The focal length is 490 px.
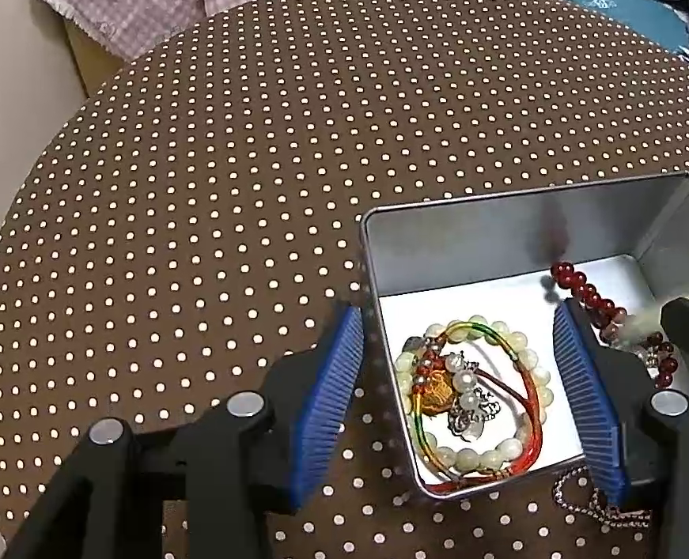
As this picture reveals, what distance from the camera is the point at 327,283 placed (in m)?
0.222

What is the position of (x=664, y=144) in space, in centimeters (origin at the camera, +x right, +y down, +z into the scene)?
(20.8, -8.4, 26.2)

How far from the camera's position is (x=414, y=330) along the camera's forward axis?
0.679ft

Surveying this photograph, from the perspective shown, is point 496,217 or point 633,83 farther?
point 633,83

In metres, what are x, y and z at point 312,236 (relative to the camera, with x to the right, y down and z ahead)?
(-0.015, -0.020, 0.234)

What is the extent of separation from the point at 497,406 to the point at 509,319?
4.2cm

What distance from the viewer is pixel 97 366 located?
0.661 feet

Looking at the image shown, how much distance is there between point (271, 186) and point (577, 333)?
18.6 cm

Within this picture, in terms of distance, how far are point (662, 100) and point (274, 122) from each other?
0.277 meters

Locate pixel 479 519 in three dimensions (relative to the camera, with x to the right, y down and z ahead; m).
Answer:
(0.046, 0.095, 0.168)

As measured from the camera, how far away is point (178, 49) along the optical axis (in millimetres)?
313

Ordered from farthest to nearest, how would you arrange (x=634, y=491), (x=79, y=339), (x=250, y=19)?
(x=250, y=19) → (x=79, y=339) → (x=634, y=491)

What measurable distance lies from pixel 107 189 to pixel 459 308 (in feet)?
0.651

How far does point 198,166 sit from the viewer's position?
25.8cm

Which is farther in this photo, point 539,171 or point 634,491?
point 539,171

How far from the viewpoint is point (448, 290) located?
0.705 feet

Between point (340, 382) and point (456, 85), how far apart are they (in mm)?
244

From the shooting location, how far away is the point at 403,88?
0.286 metres

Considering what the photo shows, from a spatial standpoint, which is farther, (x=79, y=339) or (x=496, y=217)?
(x=79, y=339)

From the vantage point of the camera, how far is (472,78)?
0.956ft

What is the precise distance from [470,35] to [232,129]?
188mm

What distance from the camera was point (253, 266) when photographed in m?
0.227

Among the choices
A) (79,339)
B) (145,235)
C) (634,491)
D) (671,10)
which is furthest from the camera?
(671,10)
